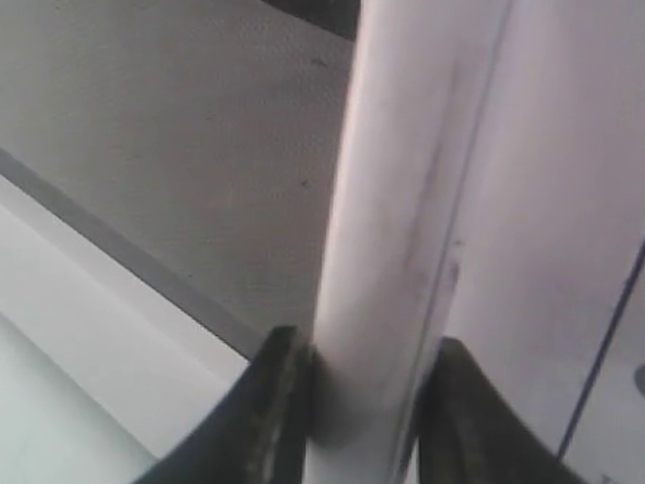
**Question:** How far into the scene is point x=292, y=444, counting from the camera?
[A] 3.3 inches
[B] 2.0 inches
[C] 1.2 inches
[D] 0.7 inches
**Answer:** [A]

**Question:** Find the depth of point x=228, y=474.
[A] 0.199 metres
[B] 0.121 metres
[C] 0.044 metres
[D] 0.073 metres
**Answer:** [D]

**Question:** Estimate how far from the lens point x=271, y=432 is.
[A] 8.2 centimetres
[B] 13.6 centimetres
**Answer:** [A]

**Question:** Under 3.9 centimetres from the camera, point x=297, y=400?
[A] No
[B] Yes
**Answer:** [A]

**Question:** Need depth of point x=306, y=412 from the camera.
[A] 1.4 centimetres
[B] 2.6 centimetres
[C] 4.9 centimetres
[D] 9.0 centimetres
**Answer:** [D]

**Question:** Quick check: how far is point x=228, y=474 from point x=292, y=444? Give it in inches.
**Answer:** 0.5 inches

